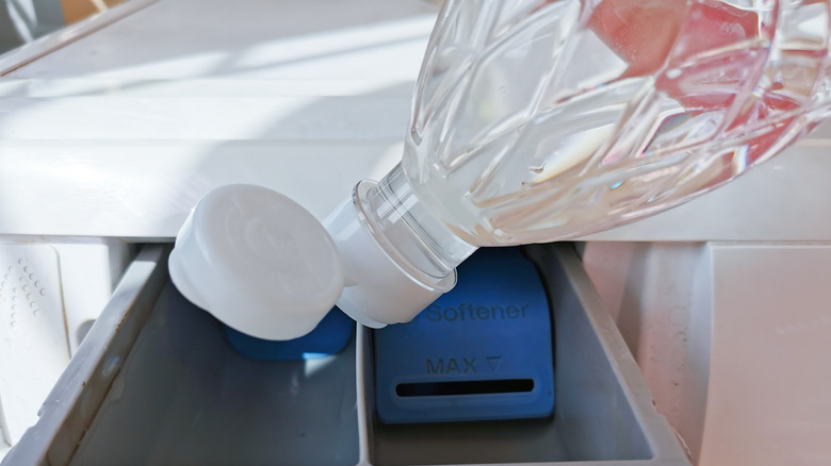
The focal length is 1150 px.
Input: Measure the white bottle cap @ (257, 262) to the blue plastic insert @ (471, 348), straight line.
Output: 13 centimetres
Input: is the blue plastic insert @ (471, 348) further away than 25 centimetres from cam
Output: Yes
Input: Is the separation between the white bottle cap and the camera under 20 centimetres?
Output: No
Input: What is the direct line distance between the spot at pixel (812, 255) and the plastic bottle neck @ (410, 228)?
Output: 14 centimetres
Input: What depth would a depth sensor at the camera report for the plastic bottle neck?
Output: 30 centimetres
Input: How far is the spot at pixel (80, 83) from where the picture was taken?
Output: 38 centimetres
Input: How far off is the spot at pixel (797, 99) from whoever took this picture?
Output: 31 centimetres
